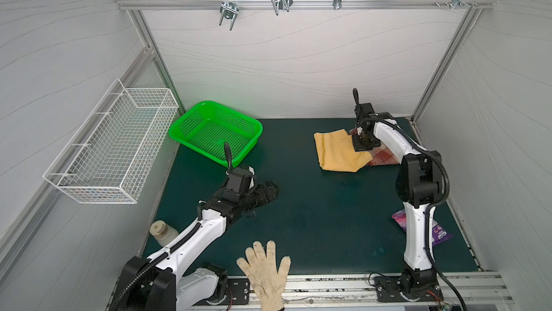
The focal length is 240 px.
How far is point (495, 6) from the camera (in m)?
0.807
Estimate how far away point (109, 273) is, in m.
0.738
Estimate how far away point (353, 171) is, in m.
1.036
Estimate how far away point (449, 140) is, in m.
0.951
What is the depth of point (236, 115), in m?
1.143
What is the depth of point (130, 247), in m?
0.832
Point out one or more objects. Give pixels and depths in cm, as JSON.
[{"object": "white knit work glove", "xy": [268, 280], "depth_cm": 76.7}, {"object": "aluminium cross rail", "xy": [123, 2], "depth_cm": 78.5}, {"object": "white wire basket", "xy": [103, 160], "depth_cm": 68.3}]
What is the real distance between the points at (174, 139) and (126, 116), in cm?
27.8
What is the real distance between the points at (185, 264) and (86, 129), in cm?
48.1
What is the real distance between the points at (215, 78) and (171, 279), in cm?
84.6
